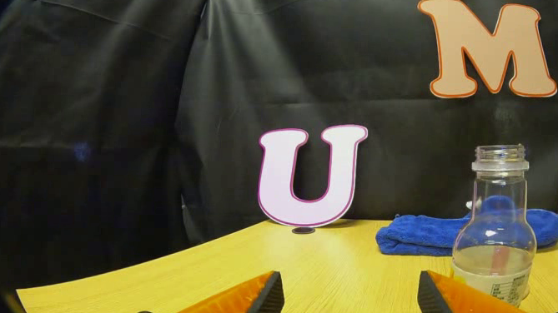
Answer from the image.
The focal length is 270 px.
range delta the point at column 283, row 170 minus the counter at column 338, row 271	35.7 centimetres
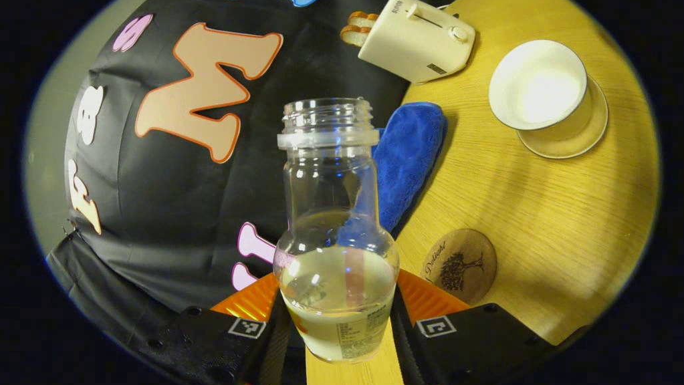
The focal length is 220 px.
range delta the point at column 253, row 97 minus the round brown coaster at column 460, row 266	27.7 centimetres
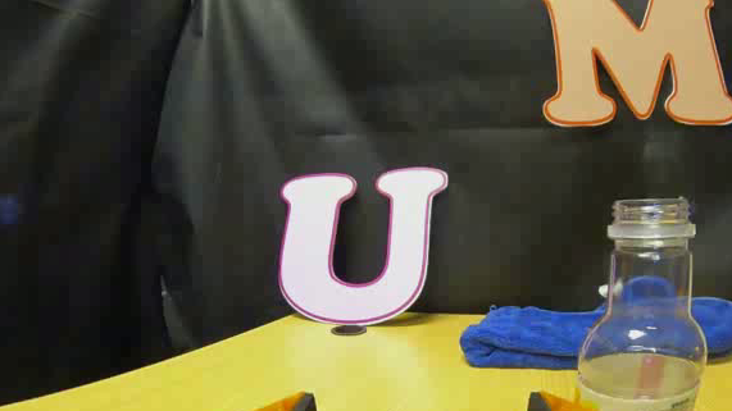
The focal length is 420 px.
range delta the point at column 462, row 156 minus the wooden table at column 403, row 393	30.7 centimetres
